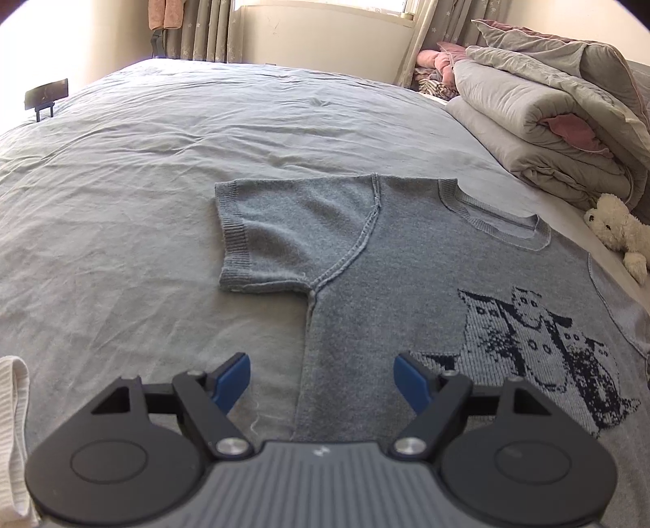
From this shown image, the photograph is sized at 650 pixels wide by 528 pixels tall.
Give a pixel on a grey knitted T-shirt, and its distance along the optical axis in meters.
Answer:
(406, 260), 0.262 meters

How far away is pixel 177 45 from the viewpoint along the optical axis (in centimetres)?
165.0

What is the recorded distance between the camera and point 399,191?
343mm

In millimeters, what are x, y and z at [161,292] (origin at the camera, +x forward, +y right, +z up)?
(196, -114, -5)

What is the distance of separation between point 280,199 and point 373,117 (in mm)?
463

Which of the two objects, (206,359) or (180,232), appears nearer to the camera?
(206,359)

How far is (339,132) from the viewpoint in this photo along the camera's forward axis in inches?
19.25

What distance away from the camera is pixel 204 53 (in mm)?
1721

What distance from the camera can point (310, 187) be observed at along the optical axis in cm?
31.5

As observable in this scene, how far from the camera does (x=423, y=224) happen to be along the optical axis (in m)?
0.312

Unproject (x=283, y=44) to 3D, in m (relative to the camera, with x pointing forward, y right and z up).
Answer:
(1.782, -0.284, 1.852)

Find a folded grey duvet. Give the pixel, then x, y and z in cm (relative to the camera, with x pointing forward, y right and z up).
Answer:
[548,126], at (46.4, 51.1, 35.7)

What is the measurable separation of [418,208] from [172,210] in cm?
26.6

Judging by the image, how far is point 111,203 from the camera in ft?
0.856

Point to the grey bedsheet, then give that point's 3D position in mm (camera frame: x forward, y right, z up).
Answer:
(142,182), at (292, -205, 118)

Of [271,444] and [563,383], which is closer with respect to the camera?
[271,444]

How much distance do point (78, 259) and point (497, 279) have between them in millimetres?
396

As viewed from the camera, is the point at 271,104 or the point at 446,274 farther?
the point at 271,104

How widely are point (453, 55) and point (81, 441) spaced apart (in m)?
2.085

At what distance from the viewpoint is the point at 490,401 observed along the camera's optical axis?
0.285 ft
